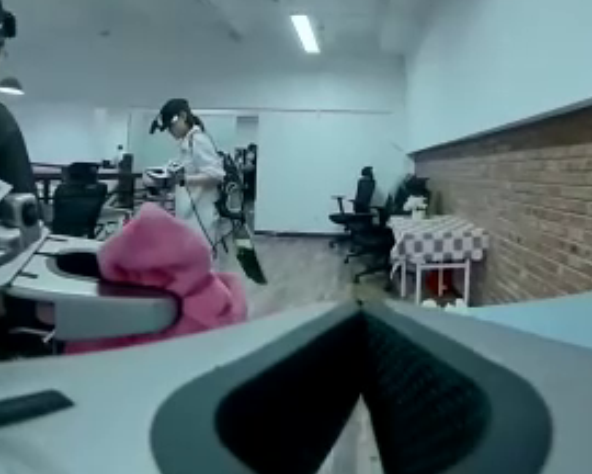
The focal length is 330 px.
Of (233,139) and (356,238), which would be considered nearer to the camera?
(356,238)

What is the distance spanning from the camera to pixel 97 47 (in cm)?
531.2

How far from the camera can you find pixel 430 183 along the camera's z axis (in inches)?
144.21

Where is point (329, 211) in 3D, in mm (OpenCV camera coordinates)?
(524, -383, 5246)

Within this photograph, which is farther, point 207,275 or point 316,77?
point 316,77

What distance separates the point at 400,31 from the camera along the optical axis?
366.8 centimetres

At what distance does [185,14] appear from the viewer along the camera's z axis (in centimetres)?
414.3

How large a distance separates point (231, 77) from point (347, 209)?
9.526 ft

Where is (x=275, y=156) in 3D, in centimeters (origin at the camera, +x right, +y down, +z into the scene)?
(-35.8, -125.5, 526.3)

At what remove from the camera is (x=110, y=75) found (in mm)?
5377

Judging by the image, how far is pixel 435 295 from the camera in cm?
287.4

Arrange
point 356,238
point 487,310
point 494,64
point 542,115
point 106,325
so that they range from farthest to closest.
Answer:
point 356,238 > point 494,64 > point 542,115 > point 487,310 > point 106,325

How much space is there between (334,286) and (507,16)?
275.0 cm

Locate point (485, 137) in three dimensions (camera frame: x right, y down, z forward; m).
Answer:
(1.297, -0.630, 1.948)

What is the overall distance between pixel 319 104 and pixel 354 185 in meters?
1.420

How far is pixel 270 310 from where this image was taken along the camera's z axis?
2870 millimetres

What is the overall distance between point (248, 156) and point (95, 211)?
3.364 meters

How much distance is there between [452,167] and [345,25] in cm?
275.1

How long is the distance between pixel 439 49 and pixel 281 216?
3.580 metres

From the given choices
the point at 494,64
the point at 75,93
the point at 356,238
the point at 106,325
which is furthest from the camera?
the point at 75,93

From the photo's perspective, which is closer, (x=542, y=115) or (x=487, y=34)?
(x=542, y=115)

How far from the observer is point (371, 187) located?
467.1 cm

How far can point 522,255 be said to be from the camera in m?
1.568
